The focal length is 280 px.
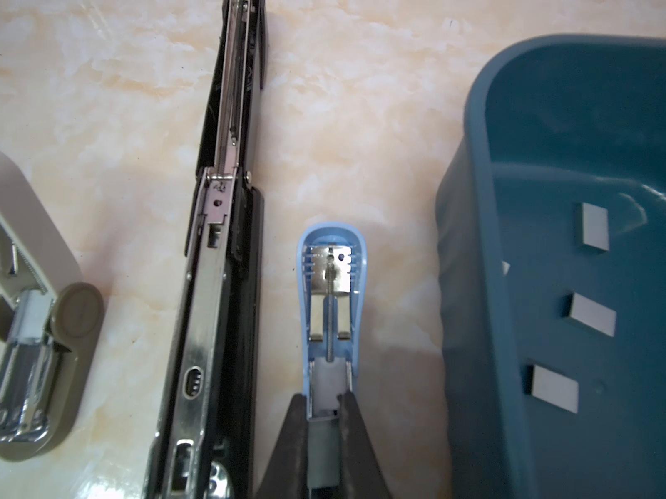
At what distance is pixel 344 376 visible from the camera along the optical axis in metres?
0.109

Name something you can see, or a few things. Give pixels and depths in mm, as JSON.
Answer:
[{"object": "black stapler", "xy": [221, 281], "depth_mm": 111}, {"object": "blue stapler", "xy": [331, 277], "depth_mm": 108}, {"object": "staple strip", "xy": [323, 449], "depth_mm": 87}, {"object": "teal tray", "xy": [481, 194], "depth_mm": 89}, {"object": "beige stapler", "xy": [36, 277], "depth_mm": 110}]

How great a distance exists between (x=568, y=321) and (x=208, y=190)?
7.10 inches

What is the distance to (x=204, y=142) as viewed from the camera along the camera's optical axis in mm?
138

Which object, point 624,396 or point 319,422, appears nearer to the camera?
point 319,422

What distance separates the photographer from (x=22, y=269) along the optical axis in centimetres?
10.8

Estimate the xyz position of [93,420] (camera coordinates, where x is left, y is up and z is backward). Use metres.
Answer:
(0.105, -0.070, -0.117)

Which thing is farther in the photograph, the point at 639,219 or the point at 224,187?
the point at 639,219

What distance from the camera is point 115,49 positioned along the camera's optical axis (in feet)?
0.644

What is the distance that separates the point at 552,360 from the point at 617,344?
3.4 cm

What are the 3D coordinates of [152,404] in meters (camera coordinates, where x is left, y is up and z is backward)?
(0.081, -0.065, -0.121)

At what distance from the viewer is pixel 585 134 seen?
0.503 feet

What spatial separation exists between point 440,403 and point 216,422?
0.313 feet

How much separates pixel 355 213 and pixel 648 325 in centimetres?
15.0

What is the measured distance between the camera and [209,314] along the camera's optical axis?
10.9 cm

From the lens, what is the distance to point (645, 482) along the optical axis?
0.119m

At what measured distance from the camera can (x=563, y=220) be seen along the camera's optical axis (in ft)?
0.521

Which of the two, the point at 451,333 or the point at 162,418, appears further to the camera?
the point at 451,333
